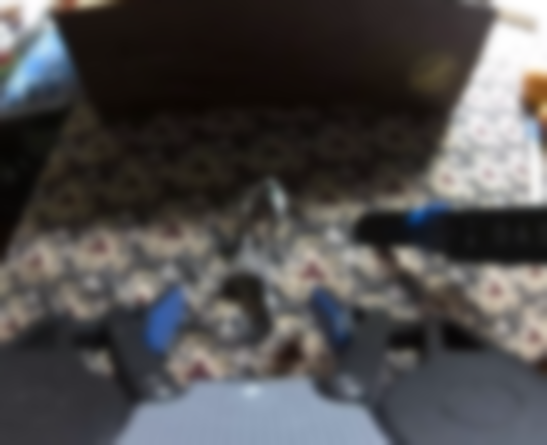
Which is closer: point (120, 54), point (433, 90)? Point (120, 54), by the look of it.
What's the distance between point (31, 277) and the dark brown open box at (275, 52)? Estimated: 0.218 meters.
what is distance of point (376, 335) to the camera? Somewhere near 0.083 meters.
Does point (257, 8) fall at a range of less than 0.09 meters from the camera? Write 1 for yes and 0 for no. 0
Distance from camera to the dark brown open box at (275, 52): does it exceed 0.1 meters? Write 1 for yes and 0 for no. 1
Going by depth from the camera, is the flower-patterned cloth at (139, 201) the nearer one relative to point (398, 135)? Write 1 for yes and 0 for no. 1
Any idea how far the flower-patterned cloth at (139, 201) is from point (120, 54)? They're about 0.099 meters apart.
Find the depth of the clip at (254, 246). Around 0.186 meters.
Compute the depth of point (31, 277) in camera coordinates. Roughly 0.171 meters.
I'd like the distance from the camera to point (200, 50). 0.178 meters from the camera.
